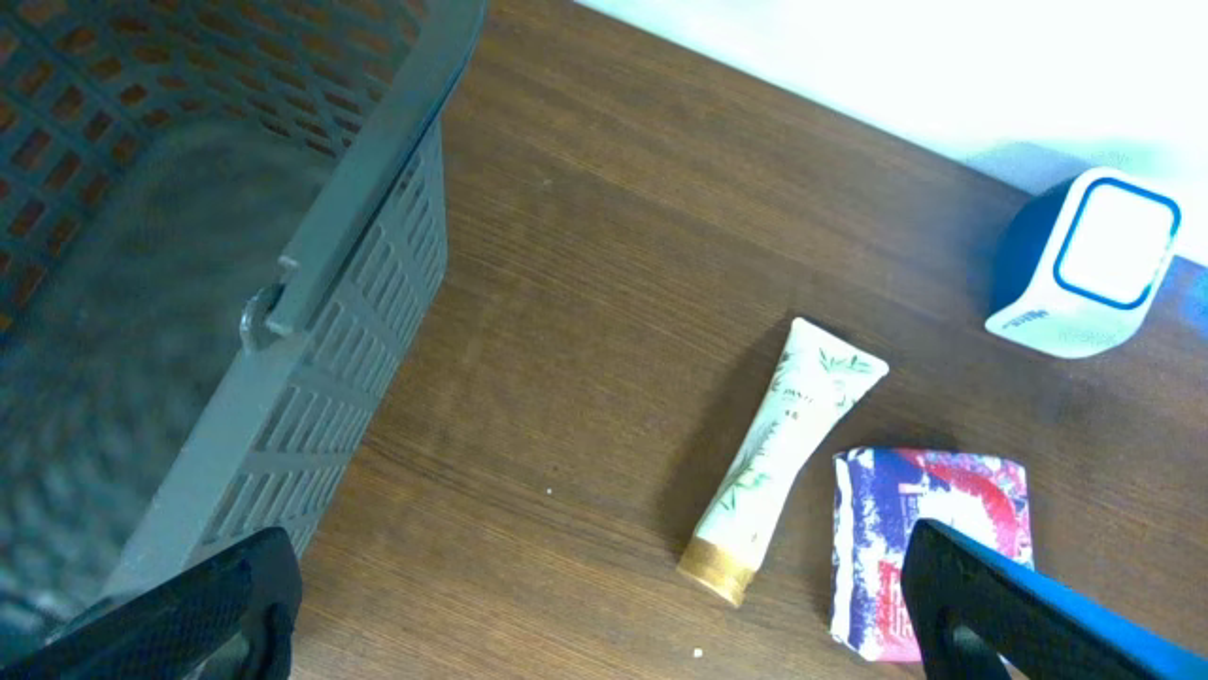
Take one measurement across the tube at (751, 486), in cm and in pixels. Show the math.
True span ≈ 20.8 cm
Edge pixels: (694, 578), (843, 342)
Span in pixels = √((843 − 694)² + (578 − 342)²) = 279 px
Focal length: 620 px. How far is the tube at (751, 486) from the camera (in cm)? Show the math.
Distance from the camera = focal length × true span ÷ span in pixels = 620 × 20.8 ÷ 279 = 46.2 cm
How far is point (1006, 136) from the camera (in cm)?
49.9
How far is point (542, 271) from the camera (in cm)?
48.3
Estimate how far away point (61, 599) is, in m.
0.39
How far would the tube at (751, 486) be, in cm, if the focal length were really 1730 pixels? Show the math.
Distance from the camera = focal length × true span ÷ span in pixels = 1730 × 20.8 ÷ 279 = 129.0 cm
